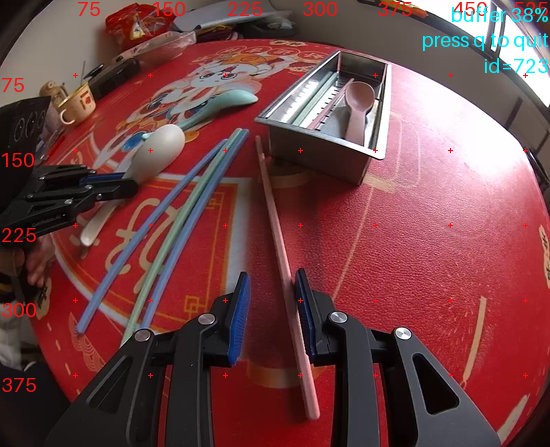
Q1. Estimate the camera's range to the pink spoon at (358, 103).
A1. Roughly 19.5 centimeters.

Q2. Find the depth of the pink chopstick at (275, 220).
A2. Around 14.7 centimeters.

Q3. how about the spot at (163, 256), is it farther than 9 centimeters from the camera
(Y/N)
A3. Y

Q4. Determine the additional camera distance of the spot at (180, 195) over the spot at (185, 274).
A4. 3.3 centimeters, approximately.

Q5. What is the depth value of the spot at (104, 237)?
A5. Estimated at 15.4 centimeters.

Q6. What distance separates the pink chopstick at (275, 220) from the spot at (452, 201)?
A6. ~17.4 centimeters

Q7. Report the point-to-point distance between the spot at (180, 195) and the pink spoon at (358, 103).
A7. Just about 20.9 centimeters.

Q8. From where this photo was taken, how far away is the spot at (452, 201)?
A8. That's 14.9 centimeters.

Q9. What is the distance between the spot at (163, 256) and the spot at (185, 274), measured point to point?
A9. My estimate is 2.4 centimeters.

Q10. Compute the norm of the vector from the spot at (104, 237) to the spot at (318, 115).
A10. I'd say 25.1 centimeters.

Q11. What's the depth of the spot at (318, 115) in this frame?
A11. Close to 20.6 centimeters.

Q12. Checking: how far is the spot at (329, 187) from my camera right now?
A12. Close to 16.1 centimeters.

